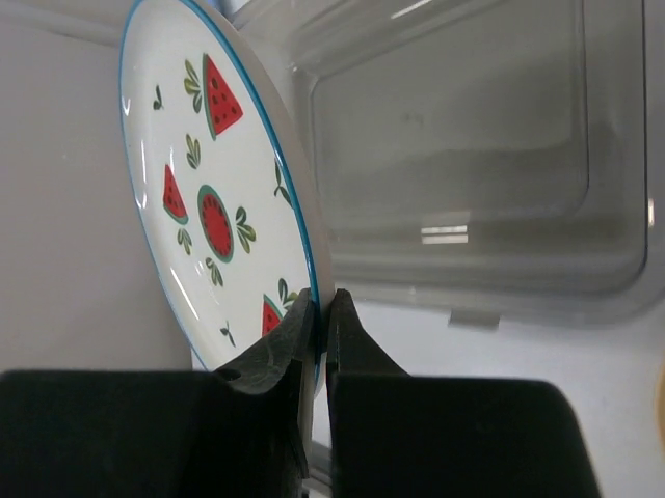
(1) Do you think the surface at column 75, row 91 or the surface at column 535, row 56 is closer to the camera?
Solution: the surface at column 535, row 56
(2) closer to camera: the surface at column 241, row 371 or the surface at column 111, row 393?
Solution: the surface at column 111, row 393
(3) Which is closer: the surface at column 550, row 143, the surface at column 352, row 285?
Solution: the surface at column 550, row 143
